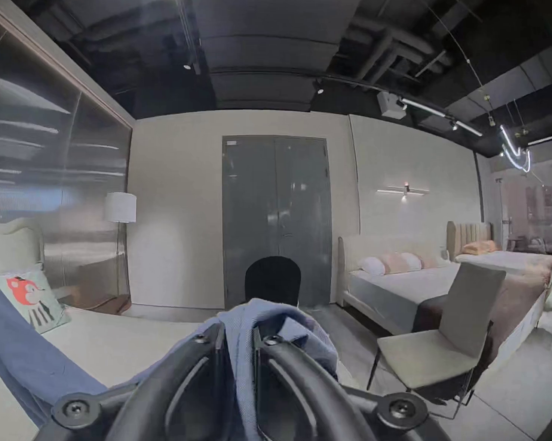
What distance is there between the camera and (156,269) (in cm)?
247.0

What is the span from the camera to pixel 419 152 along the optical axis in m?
3.184

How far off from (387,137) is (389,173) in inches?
24.75

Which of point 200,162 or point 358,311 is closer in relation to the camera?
point 358,311

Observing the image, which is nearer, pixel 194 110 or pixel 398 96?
pixel 398 96

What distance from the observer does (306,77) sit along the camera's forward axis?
7.087 ft

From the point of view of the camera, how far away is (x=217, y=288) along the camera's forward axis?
259.8cm

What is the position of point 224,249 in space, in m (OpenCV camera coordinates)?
(-0.657, 0.378, 2.647)

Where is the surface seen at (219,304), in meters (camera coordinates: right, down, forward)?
(-0.733, 1.121, 2.591)

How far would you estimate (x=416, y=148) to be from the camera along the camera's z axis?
3.180m

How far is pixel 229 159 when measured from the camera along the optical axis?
8.933 feet

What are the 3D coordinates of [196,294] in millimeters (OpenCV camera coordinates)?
(-1038, 971, 2542)

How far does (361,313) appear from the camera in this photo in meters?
2.197

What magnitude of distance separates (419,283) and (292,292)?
130.9 centimetres

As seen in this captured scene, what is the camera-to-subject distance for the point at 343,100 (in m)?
3.077

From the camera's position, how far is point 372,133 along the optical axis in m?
3.050

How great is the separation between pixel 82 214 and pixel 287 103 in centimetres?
293.4

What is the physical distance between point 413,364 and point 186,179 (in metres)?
2.911

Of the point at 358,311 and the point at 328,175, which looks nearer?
the point at 358,311

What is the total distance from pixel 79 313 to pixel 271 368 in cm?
156.9

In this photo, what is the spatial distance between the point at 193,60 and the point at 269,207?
1.931 meters
